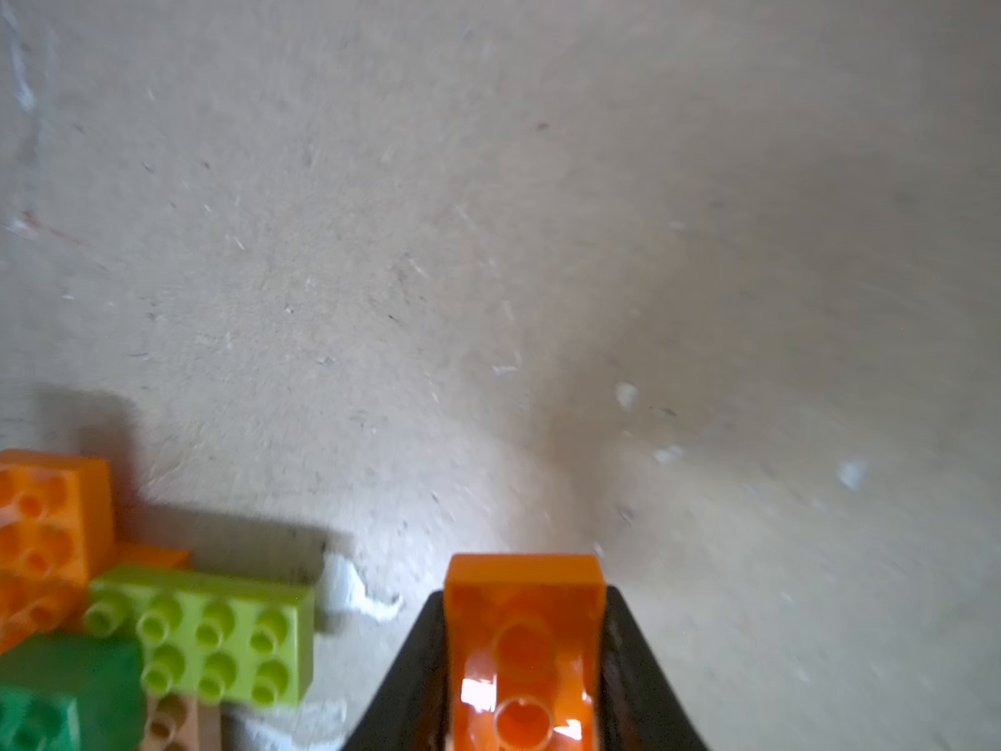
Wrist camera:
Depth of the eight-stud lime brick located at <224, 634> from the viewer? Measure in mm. Around 123mm
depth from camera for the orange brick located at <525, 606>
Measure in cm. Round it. Around 8cm
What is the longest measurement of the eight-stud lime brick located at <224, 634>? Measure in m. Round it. Around 0.06m
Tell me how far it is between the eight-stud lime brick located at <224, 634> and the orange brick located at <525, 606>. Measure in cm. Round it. Around 10cm
